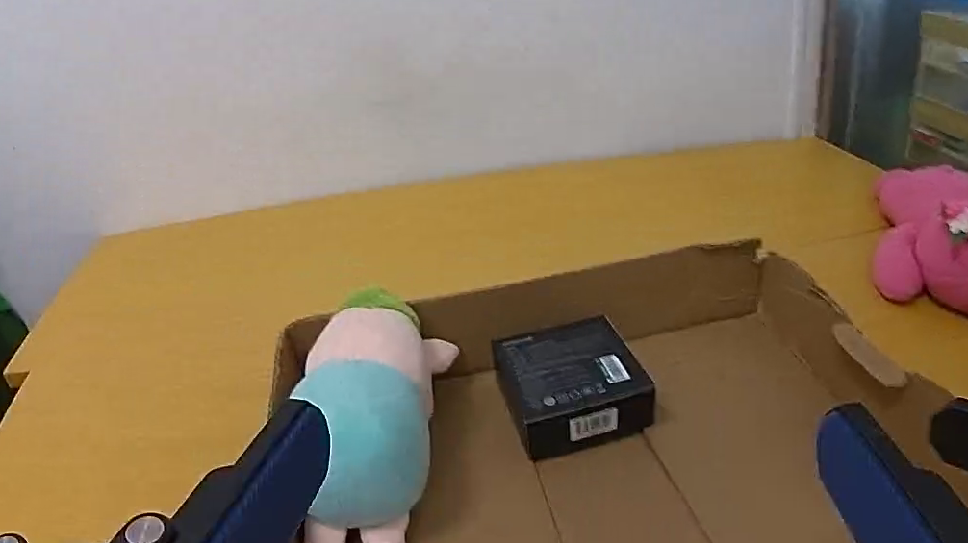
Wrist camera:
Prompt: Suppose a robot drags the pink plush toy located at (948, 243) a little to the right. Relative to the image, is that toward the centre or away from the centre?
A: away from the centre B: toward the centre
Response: A

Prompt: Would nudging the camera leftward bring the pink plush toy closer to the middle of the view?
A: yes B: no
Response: B

